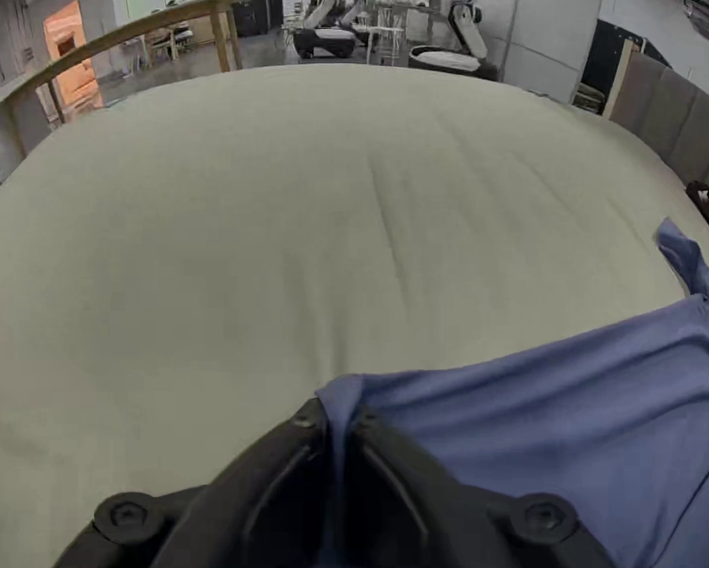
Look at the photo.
Operator: Is the point at (431, 60) farther from the camera than the point at (132, 221)?
Robot: Yes.
Operator: Give me the depth of the point at (123, 386). Use inches.
Robot: Approximately 4.7 inches.
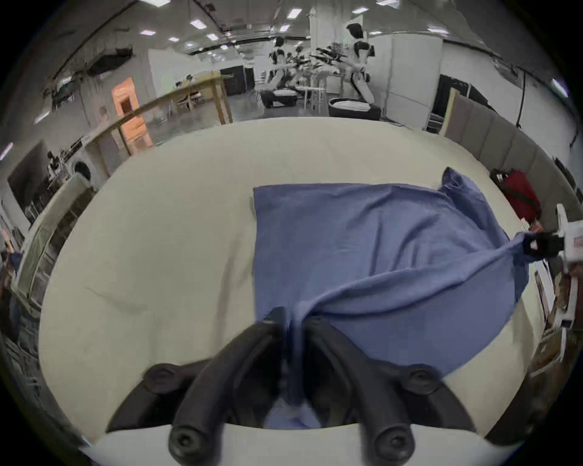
Operator: Is the point at (152, 297) farther from the camera than the point at (160, 126)?
Robot: No.
Operator: Give me the depth of the point at (412, 204). Use inches.
Robot: Approximately 10.5 inches.
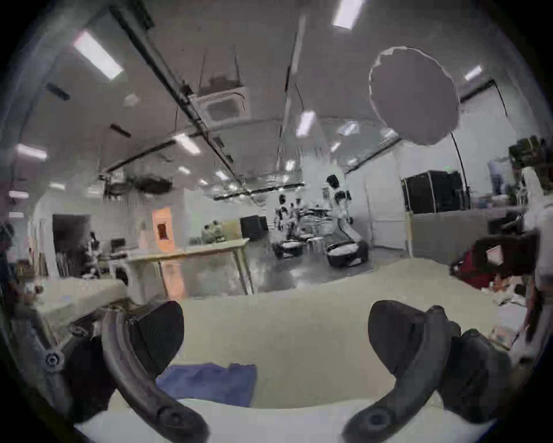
Operator: Is the point at (320, 189) farther from the camera than the point at (251, 288)?
Robot: Yes.
Operator: Give me the depth of the point at (325, 212). Use inches.
Robot: Approximately 93.6 inches.
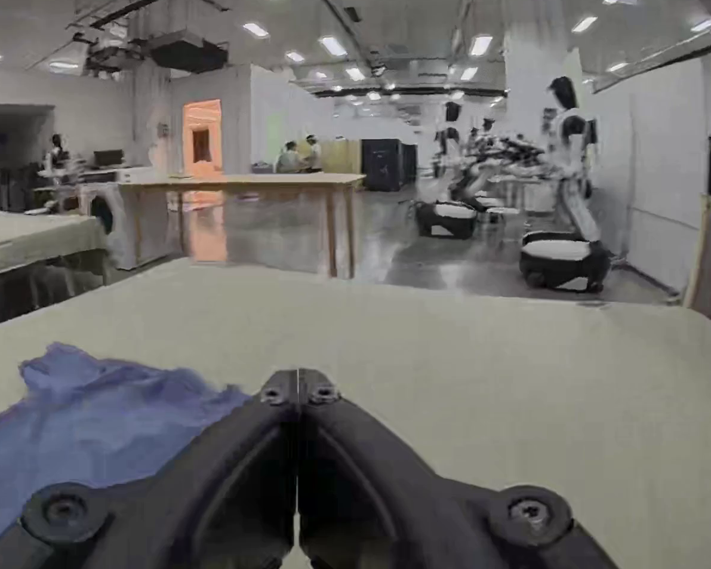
Operator: Is the point at (298, 351) farther from the camera than the point at (151, 135)?
Robot: No.
Operator: Give me the depth of the point at (139, 197). Use inches.
Robot: Approximately 87.1 inches.
